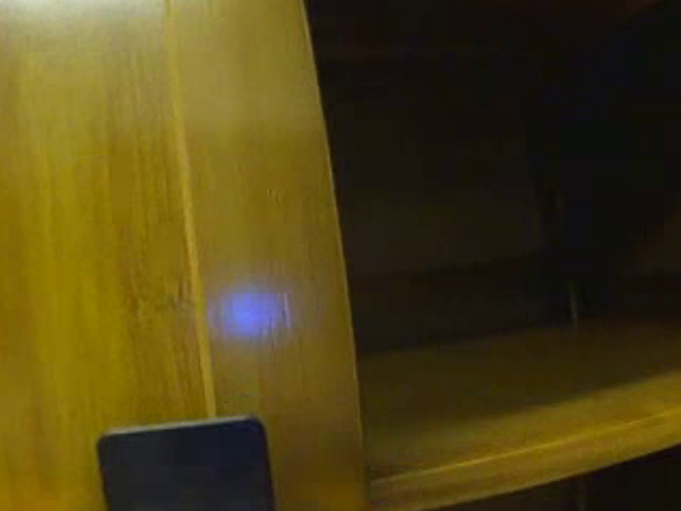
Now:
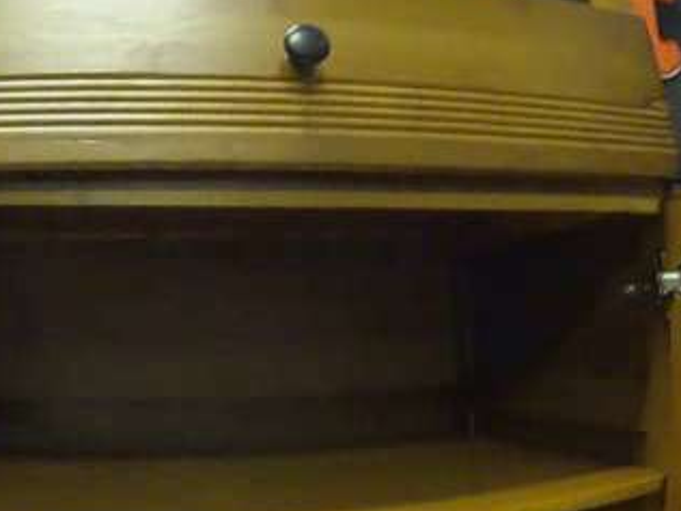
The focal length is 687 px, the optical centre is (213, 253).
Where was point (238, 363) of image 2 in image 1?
hidden
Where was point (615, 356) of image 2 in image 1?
out of view
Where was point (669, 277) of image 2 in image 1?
out of view
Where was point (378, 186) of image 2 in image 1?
out of view
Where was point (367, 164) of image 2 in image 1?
out of view
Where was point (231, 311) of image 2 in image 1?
hidden
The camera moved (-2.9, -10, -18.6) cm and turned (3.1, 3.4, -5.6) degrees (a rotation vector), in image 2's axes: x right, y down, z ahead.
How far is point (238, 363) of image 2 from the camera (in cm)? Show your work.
Match in image 1: hidden, so can't triangulate
Depth by eye: about 67.3 cm
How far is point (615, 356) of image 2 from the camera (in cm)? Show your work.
Match in image 1: out of view, so can't triangulate
Depth by eye: about 43.7 cm
